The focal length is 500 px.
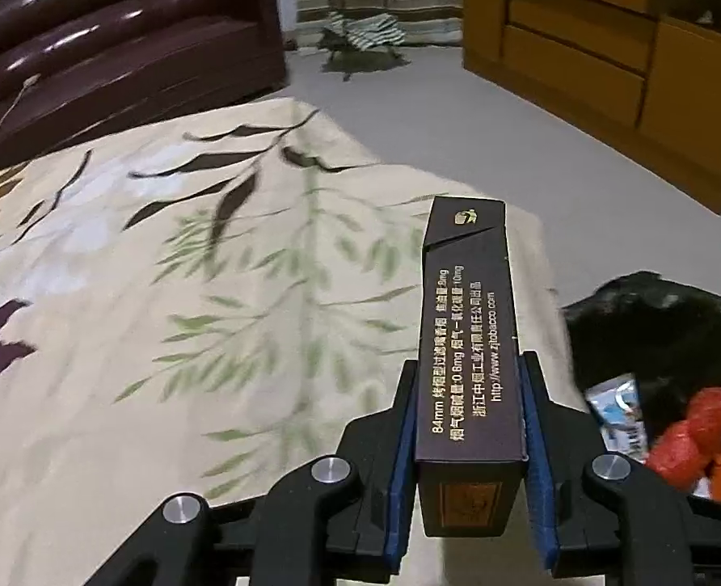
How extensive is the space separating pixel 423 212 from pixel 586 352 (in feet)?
0.632

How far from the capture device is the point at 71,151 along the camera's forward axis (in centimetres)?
45.6

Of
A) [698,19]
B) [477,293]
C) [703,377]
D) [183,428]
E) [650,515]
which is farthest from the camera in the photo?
[698,19]

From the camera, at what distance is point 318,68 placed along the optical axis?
2.189 meters

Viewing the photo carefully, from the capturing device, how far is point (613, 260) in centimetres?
104.7

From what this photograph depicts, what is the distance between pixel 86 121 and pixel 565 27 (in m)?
1.693

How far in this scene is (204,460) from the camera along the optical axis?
0.593 feet

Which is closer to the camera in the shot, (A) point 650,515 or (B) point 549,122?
(A) point 650,515

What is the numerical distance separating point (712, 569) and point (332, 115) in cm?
186.7

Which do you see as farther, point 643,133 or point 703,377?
point 643,133

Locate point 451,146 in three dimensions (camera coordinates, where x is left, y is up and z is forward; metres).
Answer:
(-0.279, 0.462, 1.501)

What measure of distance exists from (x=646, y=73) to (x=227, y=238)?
135.6 cm

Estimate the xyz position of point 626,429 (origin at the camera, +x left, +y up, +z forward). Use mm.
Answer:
(-208, -116, 349)

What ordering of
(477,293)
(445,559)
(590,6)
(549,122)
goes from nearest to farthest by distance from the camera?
1. (477,293)
2. (445,559)
3. (590,6)
4. (549,122)

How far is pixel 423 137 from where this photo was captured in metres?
1.568

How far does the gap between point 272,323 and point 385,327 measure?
5.4cm

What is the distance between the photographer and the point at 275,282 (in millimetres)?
248

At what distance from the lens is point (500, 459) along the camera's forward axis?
86 millimetres

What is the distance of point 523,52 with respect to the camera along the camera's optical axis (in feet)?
5.212

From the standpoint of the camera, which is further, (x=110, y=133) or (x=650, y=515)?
(x=110, y=133)

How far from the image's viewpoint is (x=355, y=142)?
0.441 meters

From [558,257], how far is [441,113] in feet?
2.785

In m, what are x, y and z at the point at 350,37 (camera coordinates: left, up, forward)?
(0.086, 1.118, 1.998)
